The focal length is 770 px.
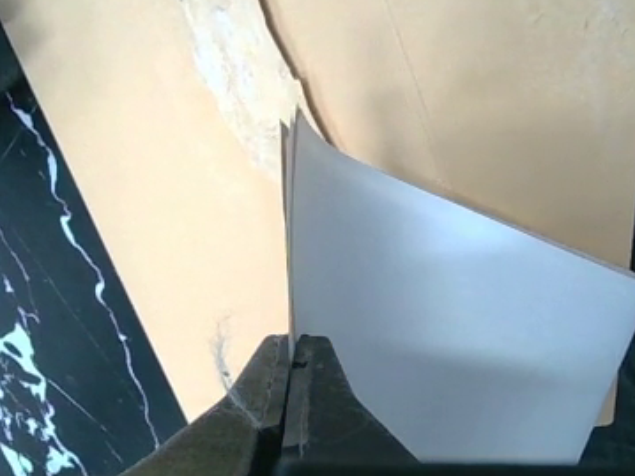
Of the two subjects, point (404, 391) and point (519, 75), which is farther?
point (404, 391)

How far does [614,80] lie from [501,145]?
26 mm

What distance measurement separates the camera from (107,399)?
0.270 metres

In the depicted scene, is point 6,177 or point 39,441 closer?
point 6,177

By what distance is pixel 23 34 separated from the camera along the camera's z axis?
22.3 cm

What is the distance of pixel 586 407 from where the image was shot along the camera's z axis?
168 millimetres

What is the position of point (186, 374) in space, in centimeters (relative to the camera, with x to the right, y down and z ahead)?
(-4.1, 4.3, 24.2)

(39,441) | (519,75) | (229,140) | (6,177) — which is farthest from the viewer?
(39,441)

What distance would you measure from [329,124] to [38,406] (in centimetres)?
18.5

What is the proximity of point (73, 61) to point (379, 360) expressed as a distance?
0.396 feet

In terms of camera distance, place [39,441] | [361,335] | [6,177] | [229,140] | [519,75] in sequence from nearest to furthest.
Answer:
[519,75] < [361,335] < [229,140] < [6,177] < [39,441]

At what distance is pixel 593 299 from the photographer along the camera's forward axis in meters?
0.159

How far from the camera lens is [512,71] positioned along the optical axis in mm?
153

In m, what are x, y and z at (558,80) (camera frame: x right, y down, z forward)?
(0.047, -0.030, 0.149)

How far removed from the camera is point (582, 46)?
0.471 ft

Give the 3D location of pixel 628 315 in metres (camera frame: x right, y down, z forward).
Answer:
(0.065, 0.016, 0.157)

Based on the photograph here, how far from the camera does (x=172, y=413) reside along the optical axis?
0.828ft

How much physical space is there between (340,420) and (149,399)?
0.173 meters

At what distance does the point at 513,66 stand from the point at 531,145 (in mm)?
16

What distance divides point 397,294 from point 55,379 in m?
0.162

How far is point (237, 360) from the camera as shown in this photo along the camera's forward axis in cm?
22.7

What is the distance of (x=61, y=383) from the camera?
28.2 centimetres
